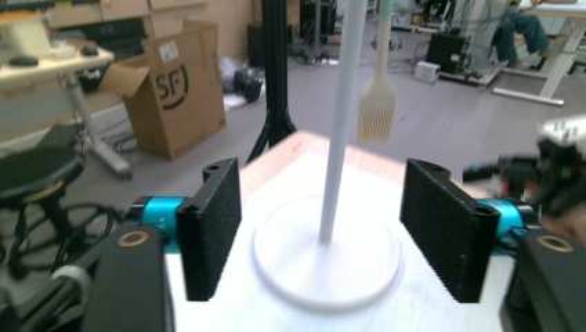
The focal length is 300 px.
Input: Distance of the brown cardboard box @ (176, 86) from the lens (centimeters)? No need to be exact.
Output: Roughly 162 cm.
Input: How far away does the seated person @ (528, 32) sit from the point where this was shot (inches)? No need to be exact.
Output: Roughly 119 in.
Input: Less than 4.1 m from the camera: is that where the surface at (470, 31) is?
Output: Yep.
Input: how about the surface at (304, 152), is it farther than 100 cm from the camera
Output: Nope.
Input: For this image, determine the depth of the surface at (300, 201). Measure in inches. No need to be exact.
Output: Roughly 20 in.
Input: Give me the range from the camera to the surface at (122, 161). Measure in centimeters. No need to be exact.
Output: Roughly 162 cm.
